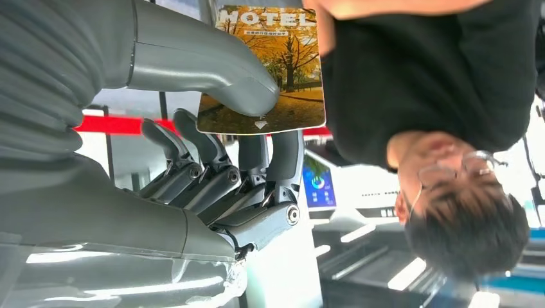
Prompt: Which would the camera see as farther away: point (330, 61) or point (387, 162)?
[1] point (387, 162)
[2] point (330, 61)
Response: 2

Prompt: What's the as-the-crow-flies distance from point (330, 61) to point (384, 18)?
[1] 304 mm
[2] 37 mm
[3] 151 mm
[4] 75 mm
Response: 3

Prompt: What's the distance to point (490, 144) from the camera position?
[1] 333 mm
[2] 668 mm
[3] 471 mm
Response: 3

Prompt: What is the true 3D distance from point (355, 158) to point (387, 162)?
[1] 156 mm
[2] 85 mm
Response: 2

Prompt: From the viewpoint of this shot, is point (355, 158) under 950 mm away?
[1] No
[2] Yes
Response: 2

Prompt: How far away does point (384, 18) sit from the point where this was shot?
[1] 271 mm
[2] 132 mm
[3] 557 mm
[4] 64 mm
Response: 3

